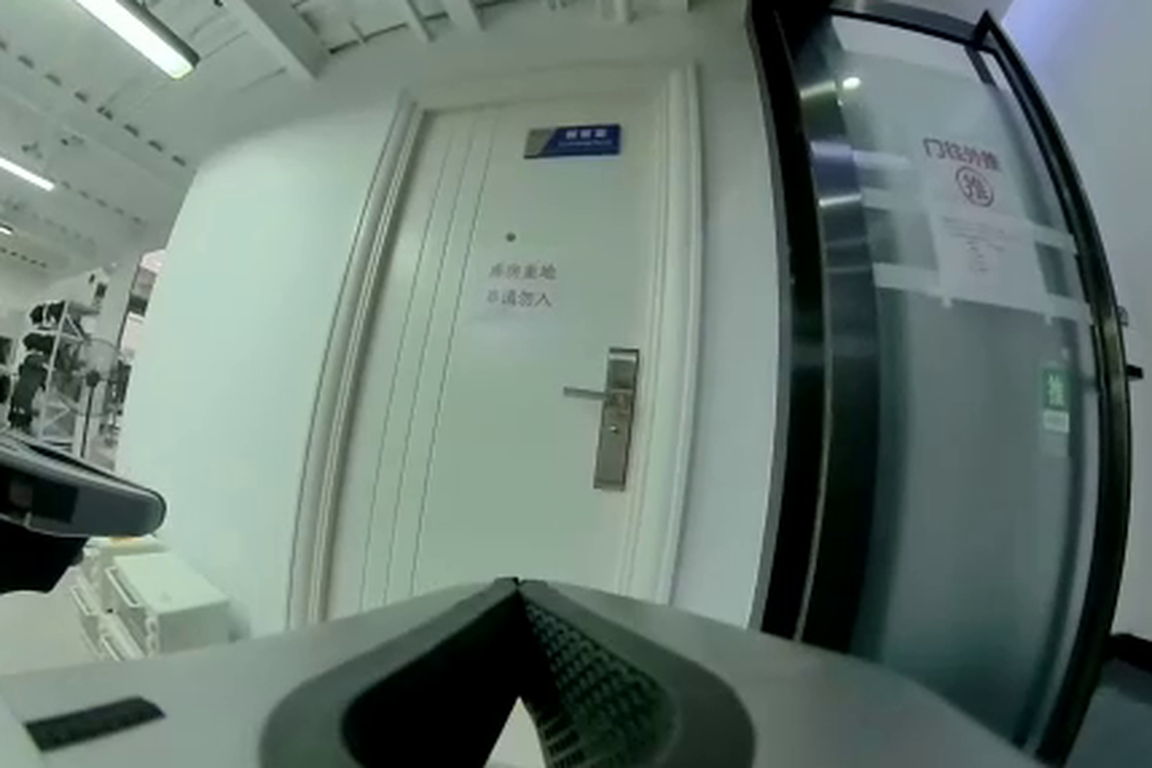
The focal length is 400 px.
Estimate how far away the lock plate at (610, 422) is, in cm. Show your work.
Physical span ≈ 34.8 cm
Edges: (609, 490), (624, 349)
Span in the image = sqrt((624 - 609)^2 + (490 - 349)^2) = 142 px
Depth = focal length * physical span / span in the image = 400 * 34.8 / 142 = 98.0 cm
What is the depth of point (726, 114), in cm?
103.4
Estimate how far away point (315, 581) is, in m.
1.056
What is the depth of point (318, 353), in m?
1.189
